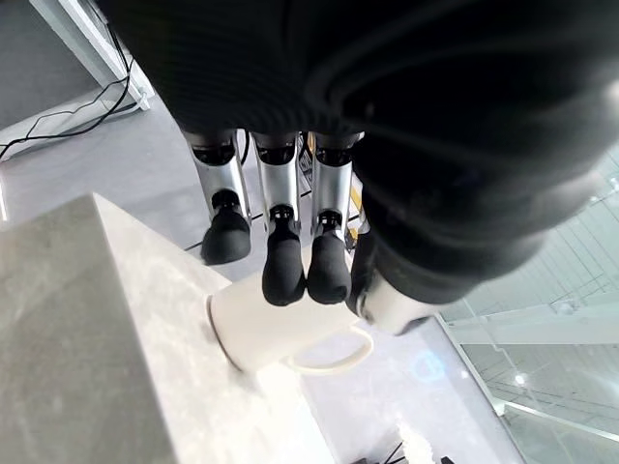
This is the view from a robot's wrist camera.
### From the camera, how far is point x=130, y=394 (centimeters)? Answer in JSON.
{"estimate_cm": 16.3}

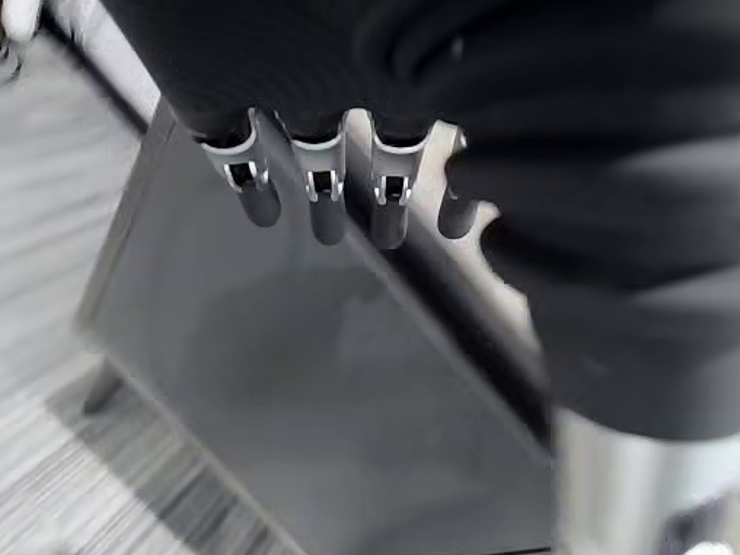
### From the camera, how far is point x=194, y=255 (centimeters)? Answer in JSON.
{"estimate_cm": 40.6}

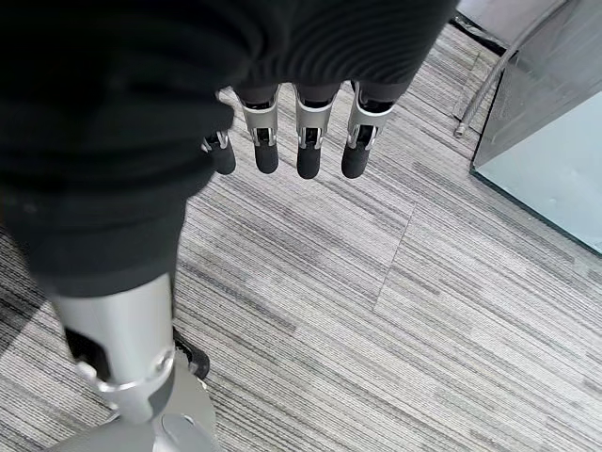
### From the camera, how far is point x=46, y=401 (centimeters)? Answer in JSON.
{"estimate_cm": 45.6}

